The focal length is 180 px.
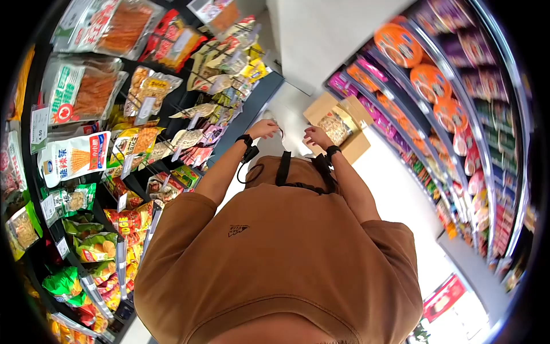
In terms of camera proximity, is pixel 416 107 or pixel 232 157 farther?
pixel 416 107

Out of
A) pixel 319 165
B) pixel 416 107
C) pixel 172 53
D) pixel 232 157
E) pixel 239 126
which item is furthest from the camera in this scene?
pixel 239 126

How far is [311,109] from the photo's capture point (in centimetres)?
103.5

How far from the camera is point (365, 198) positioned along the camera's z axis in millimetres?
381

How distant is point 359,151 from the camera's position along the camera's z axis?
106.9cm

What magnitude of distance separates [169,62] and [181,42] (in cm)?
25.2

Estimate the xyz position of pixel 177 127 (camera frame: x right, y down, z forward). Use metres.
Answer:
(-0.621, -0.290, 1.021)

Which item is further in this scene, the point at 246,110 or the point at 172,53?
the point at 246,110

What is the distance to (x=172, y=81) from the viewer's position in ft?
1.627

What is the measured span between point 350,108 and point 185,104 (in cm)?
103.8

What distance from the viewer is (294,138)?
1.481 meters

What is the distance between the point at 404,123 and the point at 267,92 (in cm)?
102.9

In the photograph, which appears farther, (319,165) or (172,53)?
(319,165)

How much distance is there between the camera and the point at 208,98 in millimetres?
947

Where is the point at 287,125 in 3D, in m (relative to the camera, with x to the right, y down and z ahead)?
(0.131, -0.380, 1.441)

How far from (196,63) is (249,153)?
1.534 ft

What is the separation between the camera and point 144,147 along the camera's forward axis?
55.9 cm

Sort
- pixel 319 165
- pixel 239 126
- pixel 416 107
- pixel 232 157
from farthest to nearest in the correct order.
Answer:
pixel 239 126
pixel 416 107
pixel 319 165
pixel 232 157

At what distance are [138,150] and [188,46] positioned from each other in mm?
428

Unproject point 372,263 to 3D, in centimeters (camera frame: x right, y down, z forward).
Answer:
(14.3, 13.1, 19.7)

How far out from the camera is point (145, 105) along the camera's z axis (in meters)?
0.329

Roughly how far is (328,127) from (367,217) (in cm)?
88.9

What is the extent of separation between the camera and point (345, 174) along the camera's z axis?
468 millimetres
